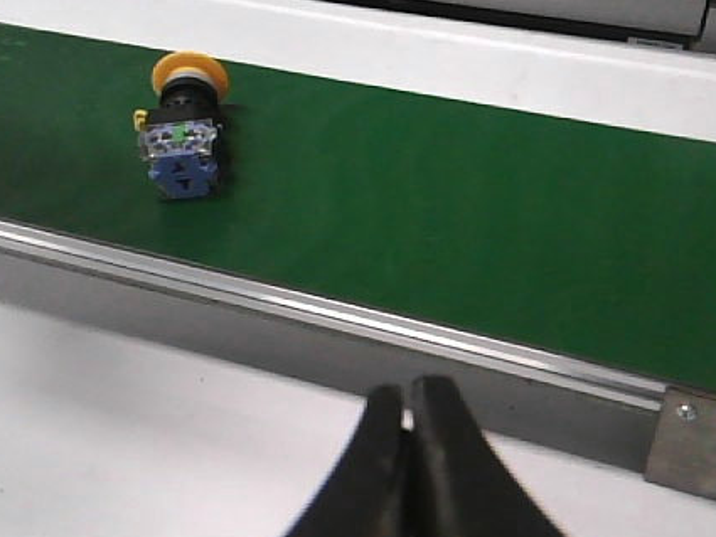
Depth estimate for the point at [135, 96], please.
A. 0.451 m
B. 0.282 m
A
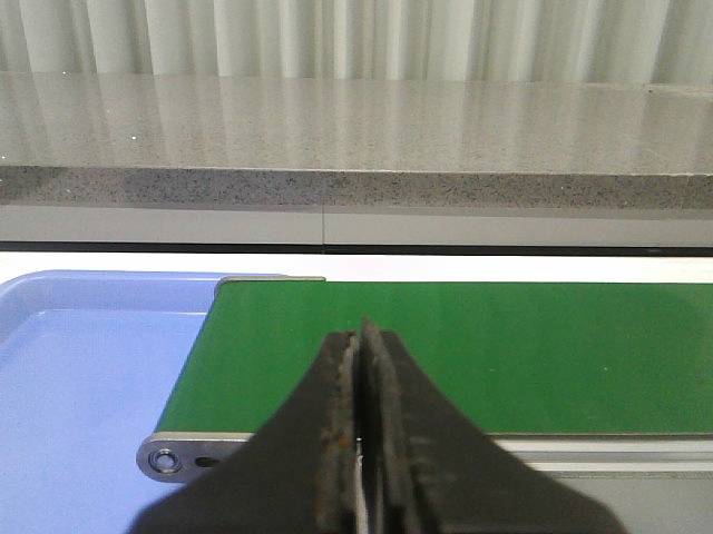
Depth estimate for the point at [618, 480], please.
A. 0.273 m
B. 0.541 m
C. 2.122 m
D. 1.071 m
A
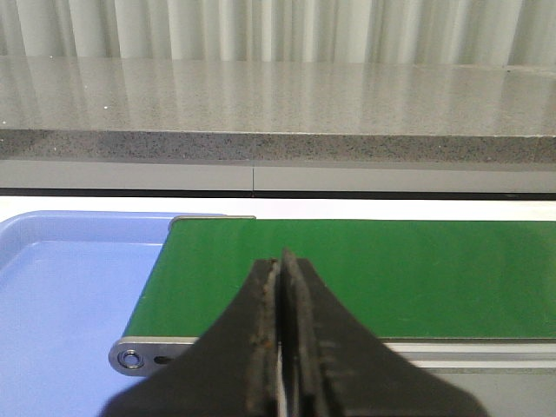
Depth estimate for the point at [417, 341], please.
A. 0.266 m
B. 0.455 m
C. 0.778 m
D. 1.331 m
A
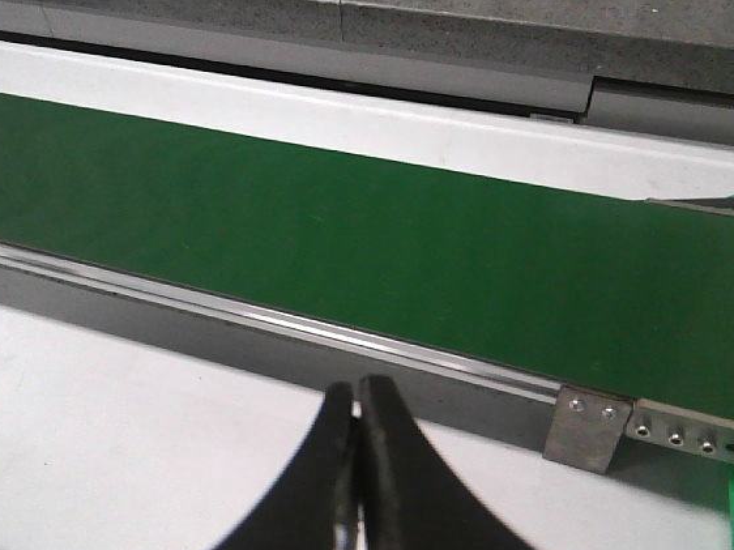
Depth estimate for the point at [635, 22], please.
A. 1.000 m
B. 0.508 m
B
